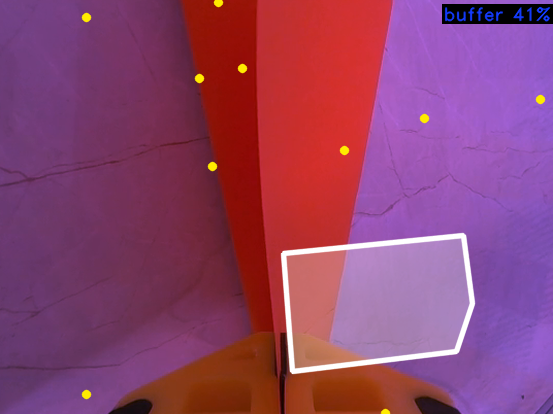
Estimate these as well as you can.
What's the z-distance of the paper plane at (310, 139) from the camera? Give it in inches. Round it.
5in
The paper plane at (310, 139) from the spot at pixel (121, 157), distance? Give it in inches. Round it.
2in
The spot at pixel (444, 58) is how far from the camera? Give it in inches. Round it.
7in
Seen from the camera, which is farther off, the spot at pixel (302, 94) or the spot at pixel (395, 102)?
The spot at pixel (395, 102)
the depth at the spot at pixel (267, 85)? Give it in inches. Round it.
4in
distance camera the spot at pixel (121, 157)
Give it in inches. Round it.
4in
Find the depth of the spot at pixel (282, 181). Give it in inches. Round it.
5in
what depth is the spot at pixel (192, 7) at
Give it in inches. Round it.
4in
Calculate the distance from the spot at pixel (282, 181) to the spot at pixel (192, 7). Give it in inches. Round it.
2in
